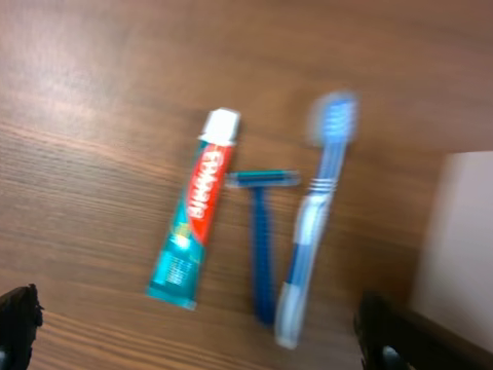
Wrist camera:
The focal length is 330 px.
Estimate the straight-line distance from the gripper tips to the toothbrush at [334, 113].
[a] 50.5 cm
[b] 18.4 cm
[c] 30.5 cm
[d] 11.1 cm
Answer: b
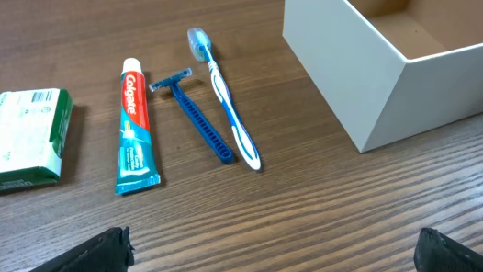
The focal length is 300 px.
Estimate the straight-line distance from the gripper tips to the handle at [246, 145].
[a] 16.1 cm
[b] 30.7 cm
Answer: a
